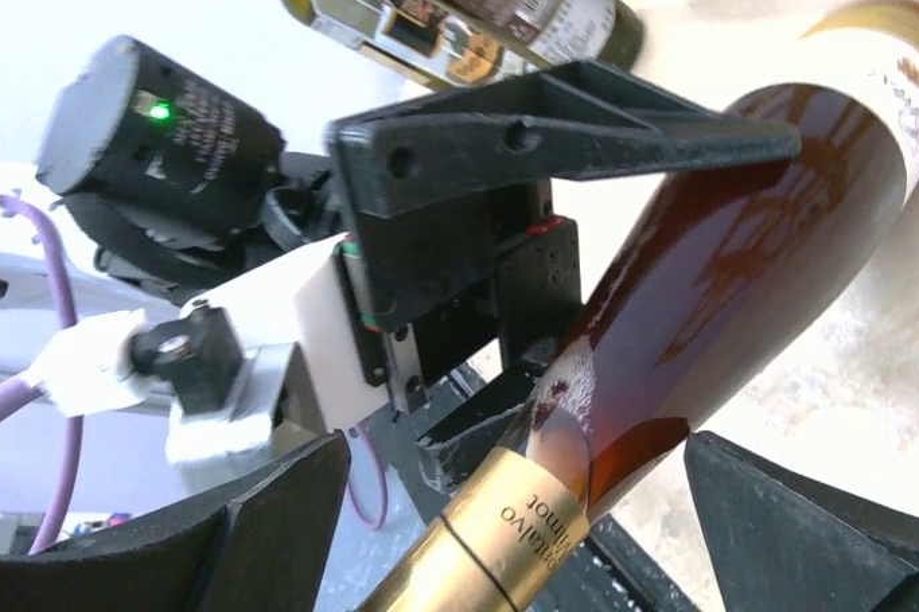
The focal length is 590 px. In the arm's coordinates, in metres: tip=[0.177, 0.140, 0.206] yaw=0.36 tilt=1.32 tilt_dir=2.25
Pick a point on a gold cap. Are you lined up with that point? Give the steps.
Gold cap: at (489, 552)
Where the gripper would land, going straight down: (516, 440)
Error right in the picture ≈ 0.009 m (measured in the arm's xy plane; from this camera angle, the point appears left of the landing spot)
Error up in the picture ≈ -0.026 m
Picture right, in the arm's axes = (cos(yaw), sin(yaw)) = (cos(0.36), sin(0.36)) = (0.936, 0.352)
Picture up, in the arm's axes = (-sin(yaw), cos(yaw)) = (-0.352, 0.936)
Move = error right × picture right + error up × picture up = 0.009 × (0.936, 0.352) + (-0.026) × (-0.352, 0.936) = (0.018, -0.021) m
Goal = tip + move = (0.177, 0.140) + (0.018, -0.021) = (0.195, 0.119) m
Distance to move = √(0.018² + (-0.021)²) = 0.028 m
Lined up (within 0.02 m)? 0.028 ≥ 0.02, so no
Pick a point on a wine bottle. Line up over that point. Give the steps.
Wine bottle: at (346, 3)
Where the gripper would land, going straight down: (516, 440)
Error right in the picture ≈ -0.227 m
Error up in the picture ≈ 0.386 m
Picture right, in the arm's axes = (cos(yaw), sin(yaw)) = (cos(0.36), sin(0.36)) = (0.936, 0.352)
Picture up, in the arm's axes = (-sin(yaw), cos(yaw)) = (-0.352, 0.936)
Move = error right × picture right + error up × picture up = -0.227 × (0.936, 0.352) + 0.386 × (-0.352, 0.936) = (-0.348, 0.281) m
Goal = tip + move = (0.177, 0.140) + (-0.348, 0.281) = (-0.171, 0.421) m
Distance to move = √((-0.348)² + 0.281²) = 0.447 m
Lined up before moving (within 0.02 m)? 0.447 ≥ 0.02, so no
